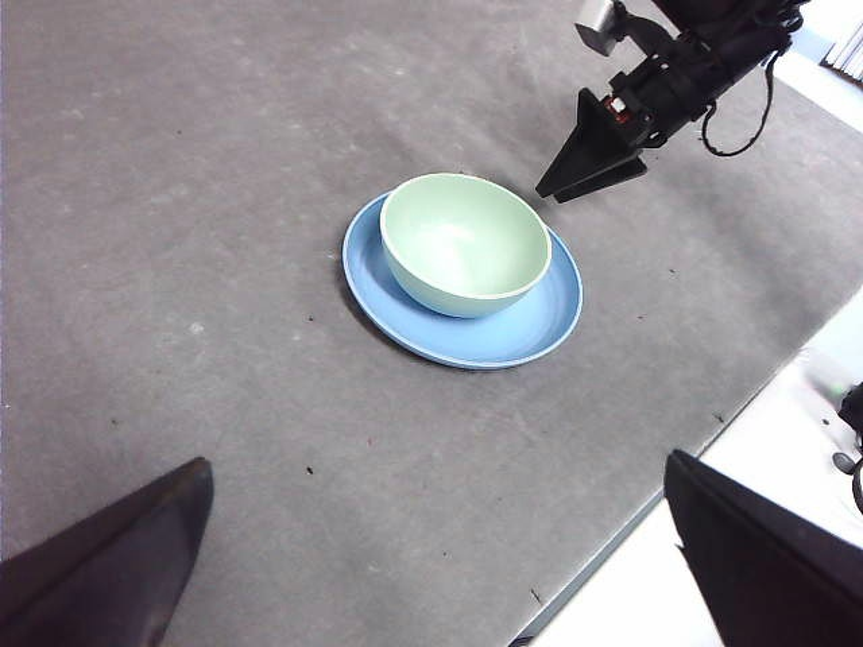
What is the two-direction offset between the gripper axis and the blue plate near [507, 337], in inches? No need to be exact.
right 2in and down 4in
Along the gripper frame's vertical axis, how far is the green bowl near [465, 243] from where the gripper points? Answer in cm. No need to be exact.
down 5cm
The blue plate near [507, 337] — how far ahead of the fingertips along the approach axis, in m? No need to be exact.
approximately 0.34m
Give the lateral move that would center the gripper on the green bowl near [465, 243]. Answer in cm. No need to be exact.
right 2cm
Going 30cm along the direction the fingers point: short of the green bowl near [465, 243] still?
yep
